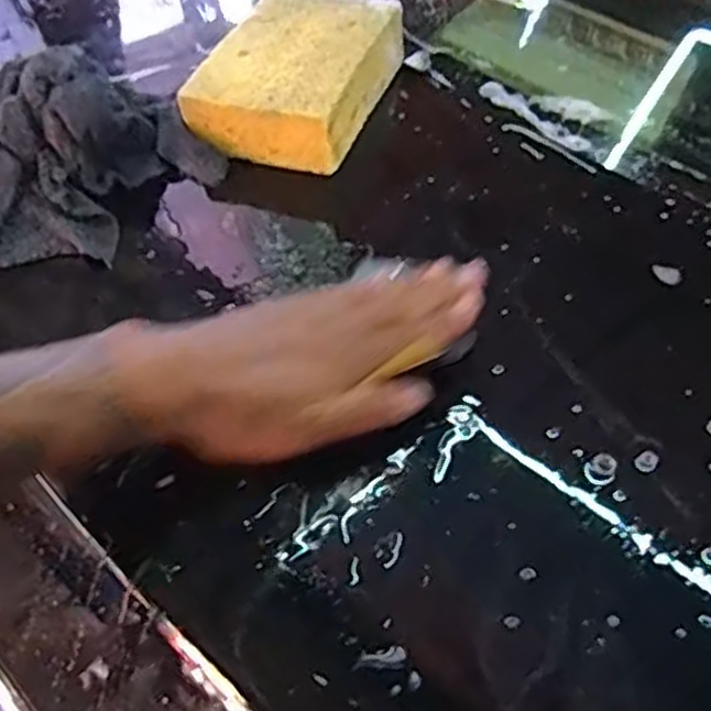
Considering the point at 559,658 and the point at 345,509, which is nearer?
the point at 559,658

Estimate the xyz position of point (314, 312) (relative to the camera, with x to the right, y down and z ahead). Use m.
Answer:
(-0.021, -0.022, 0.424)

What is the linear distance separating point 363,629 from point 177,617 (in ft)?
0.286

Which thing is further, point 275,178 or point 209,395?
point 275,178

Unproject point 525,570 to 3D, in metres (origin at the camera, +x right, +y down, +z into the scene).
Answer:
(0.075, 0.095, 0.358)

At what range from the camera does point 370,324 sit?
0.427m

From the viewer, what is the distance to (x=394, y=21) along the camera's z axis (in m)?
0.587

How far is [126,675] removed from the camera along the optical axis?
39.7 cm

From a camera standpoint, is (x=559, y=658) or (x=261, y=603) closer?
(x=559, y=658)

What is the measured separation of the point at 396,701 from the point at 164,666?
116 millimetres

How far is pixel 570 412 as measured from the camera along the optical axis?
407 mm

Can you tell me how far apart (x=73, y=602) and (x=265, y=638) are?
116 mm

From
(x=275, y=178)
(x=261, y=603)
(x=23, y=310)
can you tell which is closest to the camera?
(x=261, y=603)

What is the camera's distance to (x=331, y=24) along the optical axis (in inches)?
22.78

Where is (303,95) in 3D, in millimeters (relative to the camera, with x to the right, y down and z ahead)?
(-32, -163, 525)

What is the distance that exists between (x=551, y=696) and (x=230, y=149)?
0.393 m

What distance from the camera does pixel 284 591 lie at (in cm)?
37.1

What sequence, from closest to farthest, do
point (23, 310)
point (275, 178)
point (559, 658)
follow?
1. point (559, 658)
2. point (23, 310)
3. point (275, 178)

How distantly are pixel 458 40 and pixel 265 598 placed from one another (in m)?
0.466

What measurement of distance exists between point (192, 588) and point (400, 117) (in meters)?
0.371

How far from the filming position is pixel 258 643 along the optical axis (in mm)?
361

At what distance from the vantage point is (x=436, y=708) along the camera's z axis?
0.328 meters

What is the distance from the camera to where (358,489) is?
0.387 m
